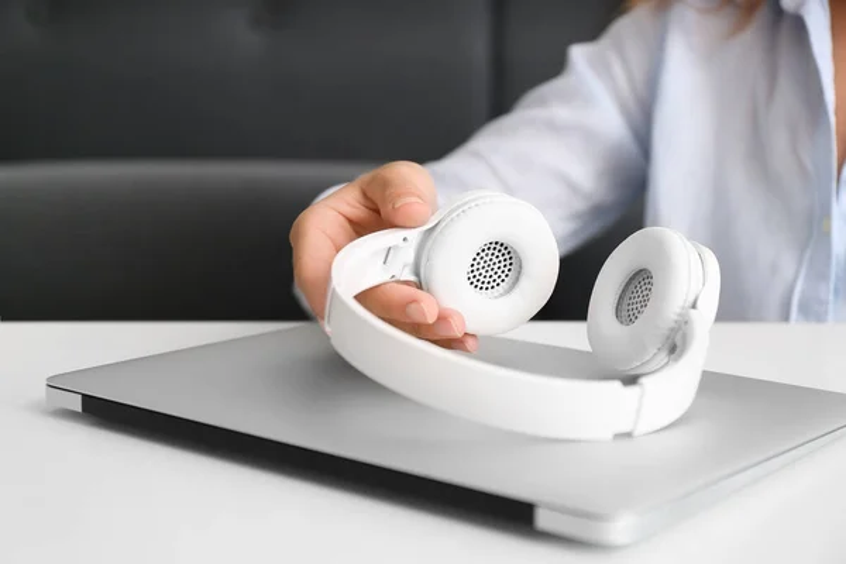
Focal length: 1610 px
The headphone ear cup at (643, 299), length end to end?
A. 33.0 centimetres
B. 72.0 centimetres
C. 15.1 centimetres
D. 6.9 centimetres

D

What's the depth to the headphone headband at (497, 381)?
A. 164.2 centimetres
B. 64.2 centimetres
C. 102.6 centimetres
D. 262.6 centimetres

B

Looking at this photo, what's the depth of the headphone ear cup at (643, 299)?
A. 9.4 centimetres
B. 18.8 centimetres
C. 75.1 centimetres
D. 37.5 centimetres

C

